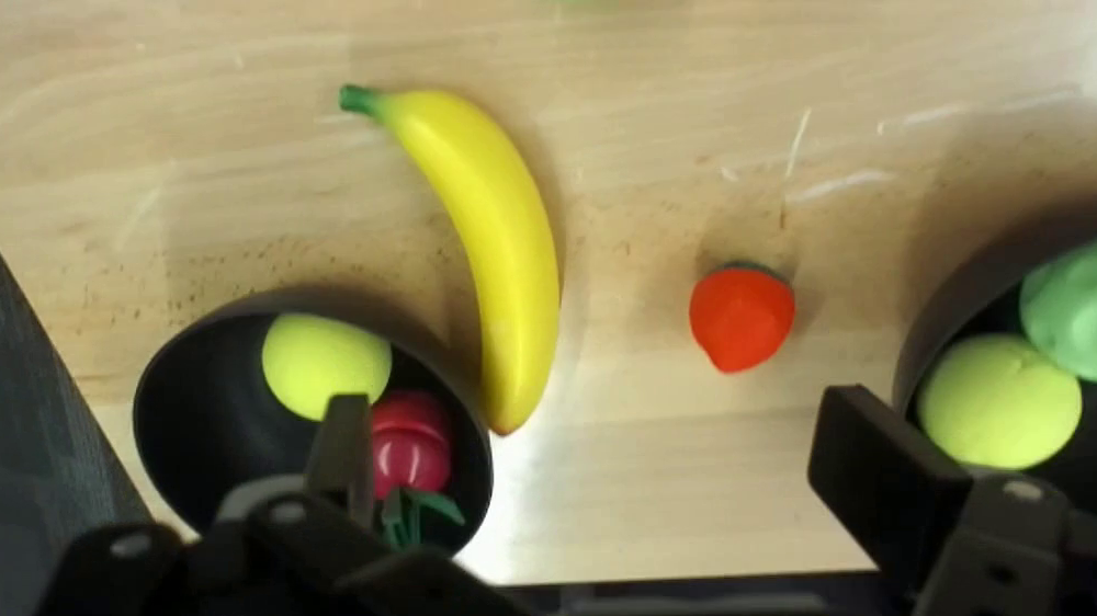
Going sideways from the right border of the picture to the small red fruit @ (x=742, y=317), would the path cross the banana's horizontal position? No.
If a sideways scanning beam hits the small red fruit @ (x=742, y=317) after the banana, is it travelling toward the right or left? Right.
